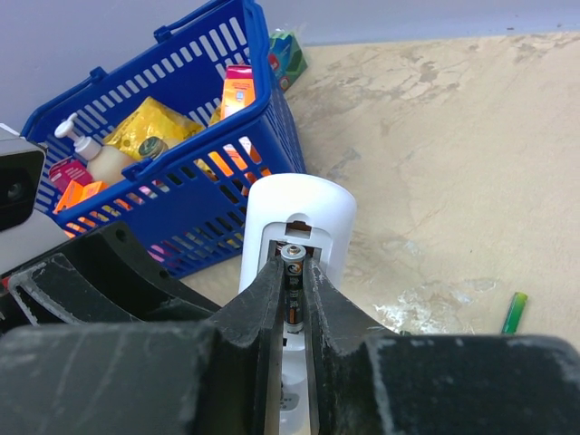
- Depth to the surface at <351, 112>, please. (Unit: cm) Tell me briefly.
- I'd say 54.9 cm.
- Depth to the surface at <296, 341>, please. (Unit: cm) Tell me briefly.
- I'd say 16.3 cm.
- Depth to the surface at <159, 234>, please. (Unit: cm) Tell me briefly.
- I'd say 41.1 cm.
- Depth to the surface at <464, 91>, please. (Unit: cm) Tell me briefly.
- I'd say 47.5 cm.
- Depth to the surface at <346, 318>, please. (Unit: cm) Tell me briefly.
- I'd say 8.4 cm.
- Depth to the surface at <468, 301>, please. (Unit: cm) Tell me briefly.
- I'd say 33.6 cm.
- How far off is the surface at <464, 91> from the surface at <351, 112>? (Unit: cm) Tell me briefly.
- Roughly 16.0 cm.
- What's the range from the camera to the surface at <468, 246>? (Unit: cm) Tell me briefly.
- Approximately 36.4 cm.
